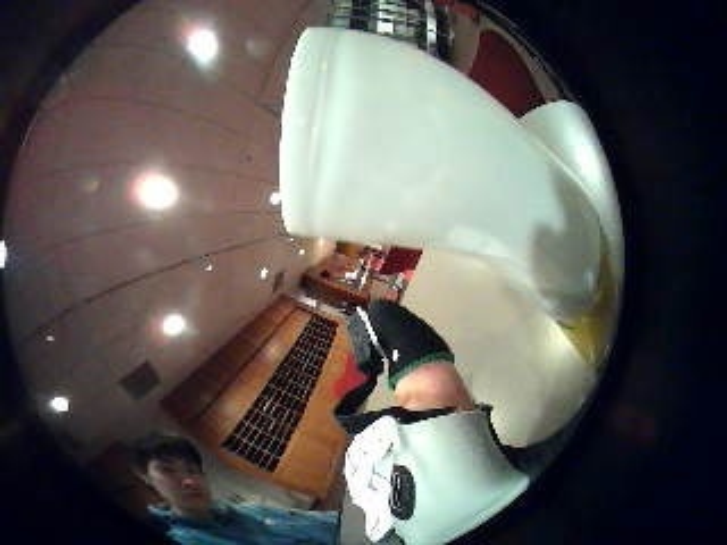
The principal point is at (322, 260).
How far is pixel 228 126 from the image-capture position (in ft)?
5.753

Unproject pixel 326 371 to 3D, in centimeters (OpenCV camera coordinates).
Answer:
(7.1, 233.8, 332.7)

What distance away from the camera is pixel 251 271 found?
136.95 inches

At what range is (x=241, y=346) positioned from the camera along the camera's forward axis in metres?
3.494

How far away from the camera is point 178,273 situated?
1.923m

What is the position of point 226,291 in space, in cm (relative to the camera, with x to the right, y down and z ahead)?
(-177.7, 57.7, 297.0)

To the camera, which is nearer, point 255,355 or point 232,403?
point 232,403

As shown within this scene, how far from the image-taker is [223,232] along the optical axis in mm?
2475

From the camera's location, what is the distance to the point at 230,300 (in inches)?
124.80

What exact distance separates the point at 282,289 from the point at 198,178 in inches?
155.56

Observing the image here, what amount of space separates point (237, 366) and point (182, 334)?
1340mm

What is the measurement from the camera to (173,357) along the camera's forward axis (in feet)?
6.877

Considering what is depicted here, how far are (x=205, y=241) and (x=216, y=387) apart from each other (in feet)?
8.700

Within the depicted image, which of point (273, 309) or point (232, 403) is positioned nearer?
point (232, 403)

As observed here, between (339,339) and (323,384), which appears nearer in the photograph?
(323,384)

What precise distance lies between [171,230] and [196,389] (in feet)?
9.369

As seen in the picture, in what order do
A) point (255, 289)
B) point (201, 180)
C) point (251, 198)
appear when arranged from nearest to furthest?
point (201, 180)
point (251, 198)
point (255, 289)

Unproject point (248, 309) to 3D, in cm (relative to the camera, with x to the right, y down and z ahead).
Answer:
(-173.1, 116.3, 386.5)

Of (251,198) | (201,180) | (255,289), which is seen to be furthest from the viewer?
(255,289)

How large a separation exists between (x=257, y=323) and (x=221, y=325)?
3.978 ft

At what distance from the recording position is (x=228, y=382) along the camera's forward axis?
264.1 centimetres

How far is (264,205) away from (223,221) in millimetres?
939

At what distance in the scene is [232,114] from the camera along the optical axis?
1.714 m
